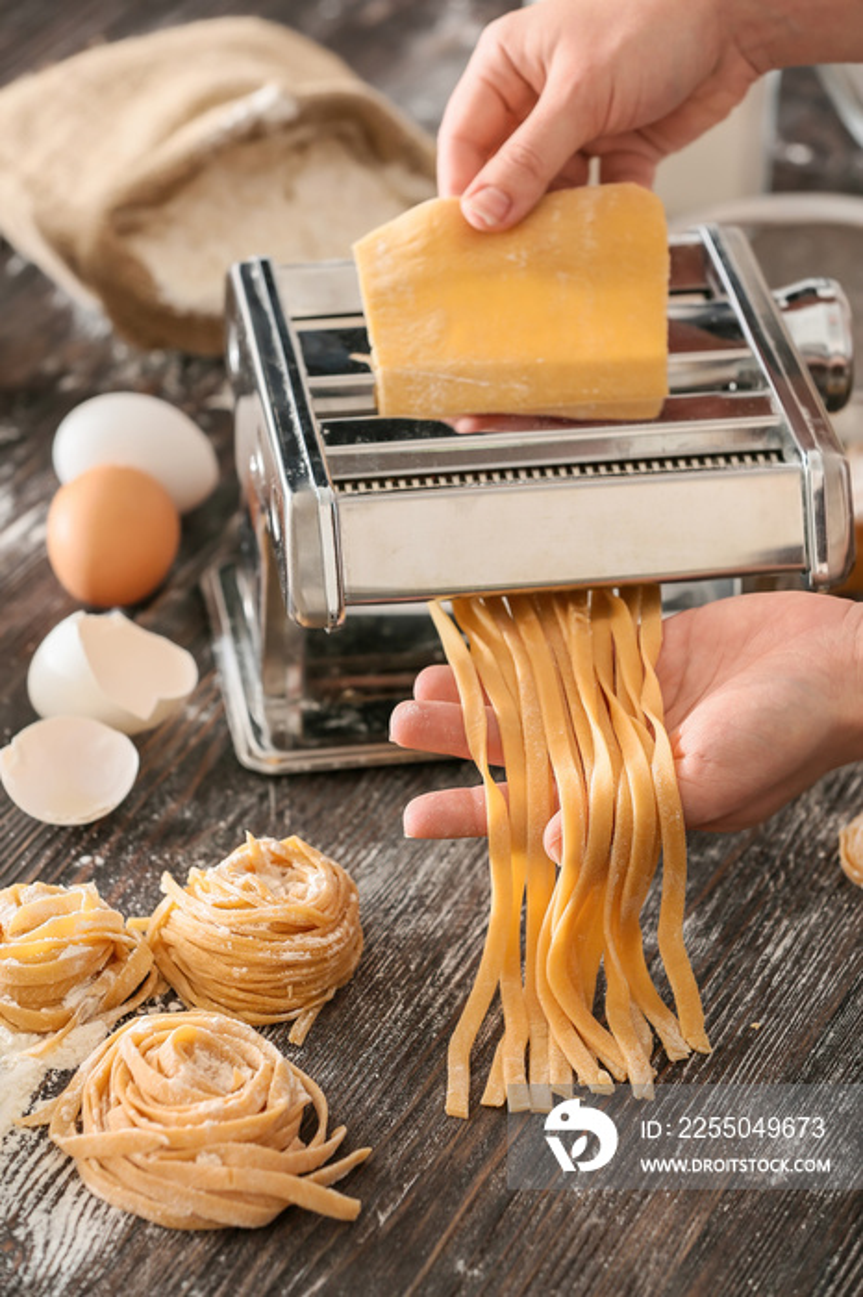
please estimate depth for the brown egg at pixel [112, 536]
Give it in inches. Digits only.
28.9

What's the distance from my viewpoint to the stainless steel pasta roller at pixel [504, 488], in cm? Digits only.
62.6

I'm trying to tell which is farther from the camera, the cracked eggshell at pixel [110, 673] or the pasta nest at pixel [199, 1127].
cracked eggshell

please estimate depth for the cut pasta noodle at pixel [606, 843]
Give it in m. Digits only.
0.603

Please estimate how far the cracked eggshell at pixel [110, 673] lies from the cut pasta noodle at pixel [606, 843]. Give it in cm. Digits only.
18.8

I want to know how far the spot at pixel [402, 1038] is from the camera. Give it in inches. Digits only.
24.3

